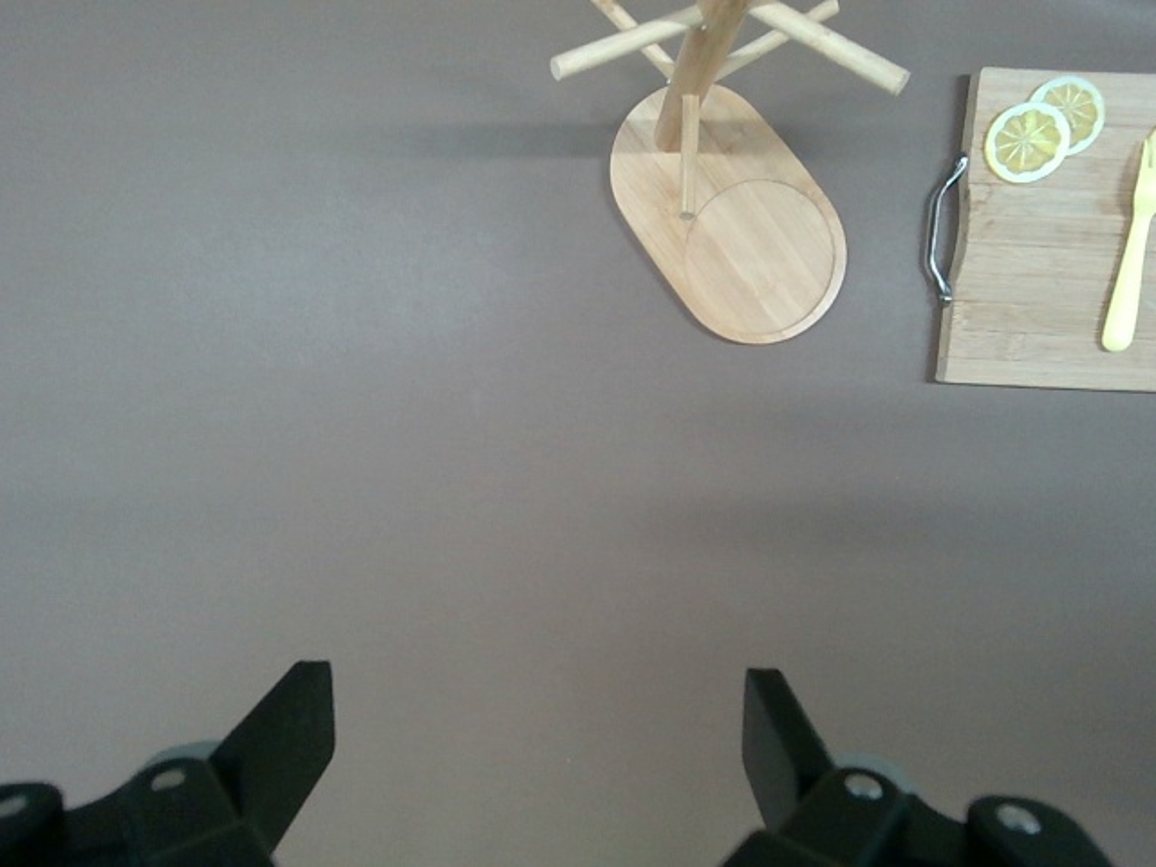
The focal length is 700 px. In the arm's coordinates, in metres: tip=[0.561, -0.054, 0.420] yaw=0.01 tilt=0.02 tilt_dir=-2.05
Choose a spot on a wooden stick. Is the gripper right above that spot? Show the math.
Wooden stick: at (873, 67)
Going straight down, the gripper lands at: (577, 460)
Error right in the picture ≈ 0.131 m
Error up in the picture ≈ 0.200 m
Picture right, in the arm's axes = (cos(yaw), sin(yaw)) = (cos(0.01), sin(0.01)) = (1.000, 0.010)
Picture up, in the arm's axes = (-sin(yaw), cos(yaw)) = (-0.010, 1.000)
Move = error right × picture right + error up × picture up = 0.131 × (1.000, 0.010) + 0.200 × (-0.010, 1.000) = (0.129, 0.201) m
Target = tip + move = (0.561, -0.054) + (0.129, 0.201) = (0.690, 0.147) m
Distance to move = √(0.129² + 0.201²) = 0.239 m
Lined up (within 0.02 m)? 0.239 ≥ 0.02, so no
